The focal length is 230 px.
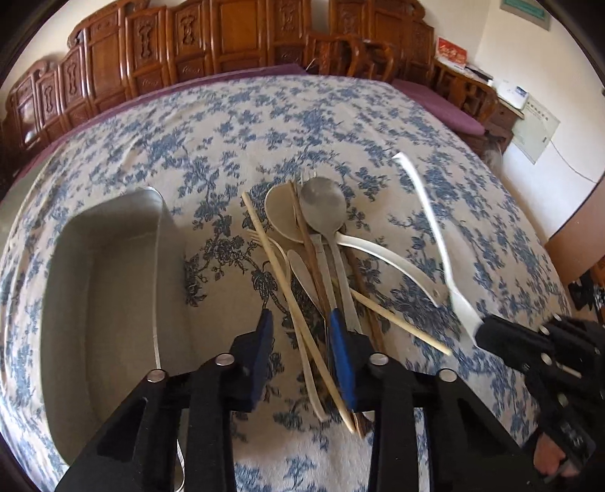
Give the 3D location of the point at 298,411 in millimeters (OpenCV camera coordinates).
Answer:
(-2, 101, 130)

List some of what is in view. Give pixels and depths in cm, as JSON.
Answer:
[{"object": "beige spoon", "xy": [280, 218], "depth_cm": 18.2}, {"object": "grey metal spoon", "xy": [323, 206], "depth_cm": 19.1}, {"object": "curved white spoon", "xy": [390, 261], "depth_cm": 16.7}, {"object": "blue-flowered cloth", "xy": [340, 125], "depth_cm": 31.7}, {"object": "metal tray", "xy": [110, 303], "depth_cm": 15.1}]

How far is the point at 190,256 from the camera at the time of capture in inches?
7.20

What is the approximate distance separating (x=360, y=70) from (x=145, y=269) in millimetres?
768

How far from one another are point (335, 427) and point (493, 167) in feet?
5.977

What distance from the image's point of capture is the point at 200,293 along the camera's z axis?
0.167m

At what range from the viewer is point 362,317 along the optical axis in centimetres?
16.8

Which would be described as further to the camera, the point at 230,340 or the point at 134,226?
the point at 134,226

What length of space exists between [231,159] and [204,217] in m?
0.094

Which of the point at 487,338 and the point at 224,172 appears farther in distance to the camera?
the point at 224,172

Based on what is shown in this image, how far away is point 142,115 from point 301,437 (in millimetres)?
580

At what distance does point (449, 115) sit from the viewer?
2.291 feet

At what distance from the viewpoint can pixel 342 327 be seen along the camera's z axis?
0.099 meters

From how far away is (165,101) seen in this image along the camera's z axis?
1.224 feet

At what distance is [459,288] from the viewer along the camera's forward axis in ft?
0.607

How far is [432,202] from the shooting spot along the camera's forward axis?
24.2cm

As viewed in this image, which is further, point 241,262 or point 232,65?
point 232,65

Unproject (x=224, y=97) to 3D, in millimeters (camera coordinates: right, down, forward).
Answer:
(-156, -321, 367)
